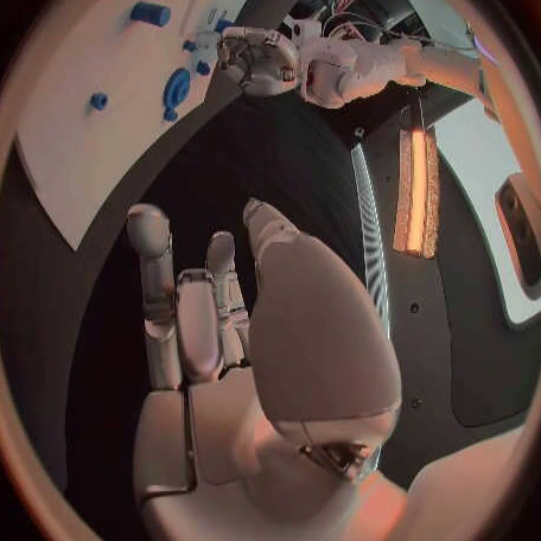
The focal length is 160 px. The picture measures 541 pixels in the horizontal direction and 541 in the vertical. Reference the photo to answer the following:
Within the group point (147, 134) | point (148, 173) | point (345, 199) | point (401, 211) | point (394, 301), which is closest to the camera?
point (147, 134)

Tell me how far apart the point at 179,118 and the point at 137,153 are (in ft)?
0.424

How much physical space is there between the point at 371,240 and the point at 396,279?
0.461 meters

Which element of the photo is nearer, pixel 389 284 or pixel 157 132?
pixel 157 132

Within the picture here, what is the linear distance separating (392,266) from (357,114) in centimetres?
209.3

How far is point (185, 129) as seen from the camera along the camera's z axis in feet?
1.067

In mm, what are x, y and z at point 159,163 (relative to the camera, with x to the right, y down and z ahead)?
(-256, -200, 290)

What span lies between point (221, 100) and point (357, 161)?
7.952 ft

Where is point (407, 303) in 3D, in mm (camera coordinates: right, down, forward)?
(1145, 216, 1051)

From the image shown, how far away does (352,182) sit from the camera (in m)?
1.919

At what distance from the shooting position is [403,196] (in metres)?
0.384

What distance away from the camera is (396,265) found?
1223mm

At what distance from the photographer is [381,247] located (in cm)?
140.6

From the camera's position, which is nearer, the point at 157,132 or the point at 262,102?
the point at 157,132

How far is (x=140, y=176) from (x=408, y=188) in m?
0.709

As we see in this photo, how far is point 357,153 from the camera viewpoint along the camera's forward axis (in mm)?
2144

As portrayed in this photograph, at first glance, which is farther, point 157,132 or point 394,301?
point 394,301

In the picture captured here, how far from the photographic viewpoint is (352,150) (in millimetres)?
2267

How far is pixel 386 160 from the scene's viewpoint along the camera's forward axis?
160.5 cm

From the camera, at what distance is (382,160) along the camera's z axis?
1657 mm

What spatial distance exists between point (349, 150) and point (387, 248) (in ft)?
5.793

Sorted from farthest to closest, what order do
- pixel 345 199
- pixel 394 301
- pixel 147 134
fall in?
pixel 345 199 → pixel 394 301 → pixel 147 134

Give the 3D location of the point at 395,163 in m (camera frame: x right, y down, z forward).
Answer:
(1.531, -1.055, 1.457)
